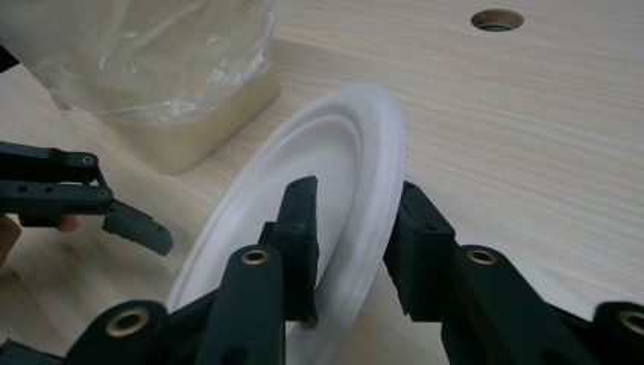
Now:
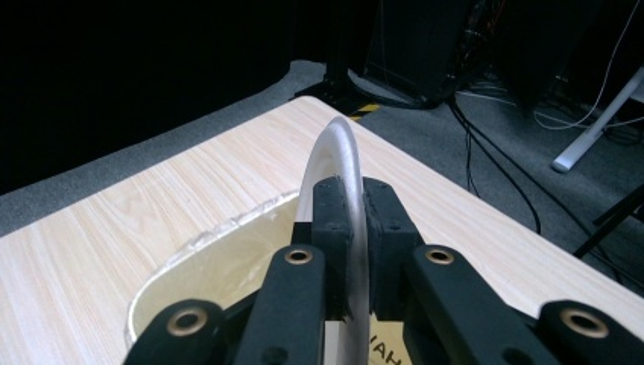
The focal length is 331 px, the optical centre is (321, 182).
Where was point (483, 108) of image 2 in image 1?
out of view
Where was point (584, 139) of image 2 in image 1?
out of view
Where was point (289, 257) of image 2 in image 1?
on the gripper
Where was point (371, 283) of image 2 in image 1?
on the gripper
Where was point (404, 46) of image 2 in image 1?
out of view
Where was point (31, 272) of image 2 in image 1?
out of view
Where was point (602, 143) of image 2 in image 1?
out of view
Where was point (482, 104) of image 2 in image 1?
out of view
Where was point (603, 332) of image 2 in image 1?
on the gripper
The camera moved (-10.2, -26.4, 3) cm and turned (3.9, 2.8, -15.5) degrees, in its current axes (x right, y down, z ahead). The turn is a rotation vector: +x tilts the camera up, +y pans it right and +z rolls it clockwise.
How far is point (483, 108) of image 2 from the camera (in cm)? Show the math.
Match in image 1: out of view, so can't triangulate
Depth by eye: about 179.5 cm
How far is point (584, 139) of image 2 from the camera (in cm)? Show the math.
Match in image 1: out of view, so can't triangulate
Depth by eye: about 157.8 cm
